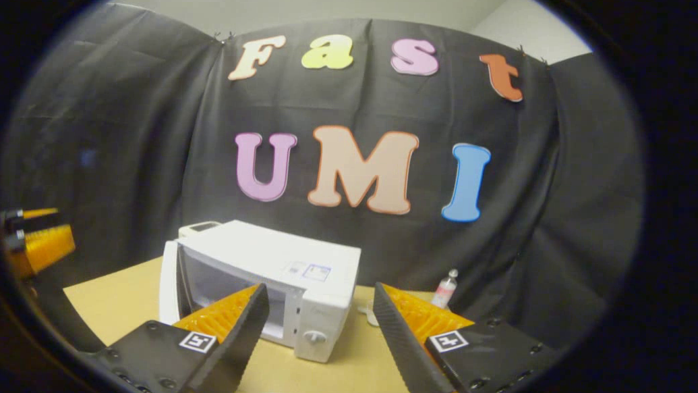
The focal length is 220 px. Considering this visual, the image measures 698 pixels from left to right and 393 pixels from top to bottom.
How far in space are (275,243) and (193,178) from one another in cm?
63.2

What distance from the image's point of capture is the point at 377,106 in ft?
2.446

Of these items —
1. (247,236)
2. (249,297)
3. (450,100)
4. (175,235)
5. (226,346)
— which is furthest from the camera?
(175,235)

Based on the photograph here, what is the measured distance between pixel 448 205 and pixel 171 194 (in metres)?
1.214

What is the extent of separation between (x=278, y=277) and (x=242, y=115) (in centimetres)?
76.8

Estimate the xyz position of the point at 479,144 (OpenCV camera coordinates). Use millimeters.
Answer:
(496, -213, 685)

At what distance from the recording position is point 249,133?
0.782 metres

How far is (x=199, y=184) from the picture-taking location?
0.808 meters

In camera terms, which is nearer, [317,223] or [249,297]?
[249,297]

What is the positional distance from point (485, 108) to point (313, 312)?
924 millimetres

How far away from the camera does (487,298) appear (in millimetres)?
716

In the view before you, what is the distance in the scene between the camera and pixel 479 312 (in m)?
0.719

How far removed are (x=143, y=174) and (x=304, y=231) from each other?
88.8 cm

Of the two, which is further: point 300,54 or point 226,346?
point 300,54

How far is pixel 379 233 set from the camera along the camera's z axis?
0.775m

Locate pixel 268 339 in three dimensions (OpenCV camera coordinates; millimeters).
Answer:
(-176, 386, 381)

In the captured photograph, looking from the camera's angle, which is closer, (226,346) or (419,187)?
(226,346)

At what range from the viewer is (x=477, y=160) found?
0.690m

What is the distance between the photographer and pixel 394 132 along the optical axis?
0.741 meters

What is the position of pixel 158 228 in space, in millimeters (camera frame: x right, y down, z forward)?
(-966, 194, 783)

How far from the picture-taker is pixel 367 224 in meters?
0.778

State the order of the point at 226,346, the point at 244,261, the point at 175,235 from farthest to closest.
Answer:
the point at 175,235
the point at 244,261
the point at 226,346

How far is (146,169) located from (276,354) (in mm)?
1078
